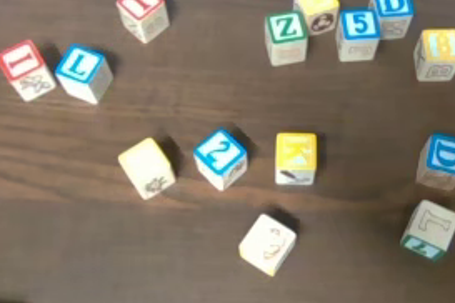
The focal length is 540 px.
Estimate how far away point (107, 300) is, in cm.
40.3
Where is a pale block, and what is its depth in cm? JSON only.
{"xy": [145, 163], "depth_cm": 40.4}
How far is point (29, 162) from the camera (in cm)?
43.7
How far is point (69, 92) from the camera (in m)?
0.45
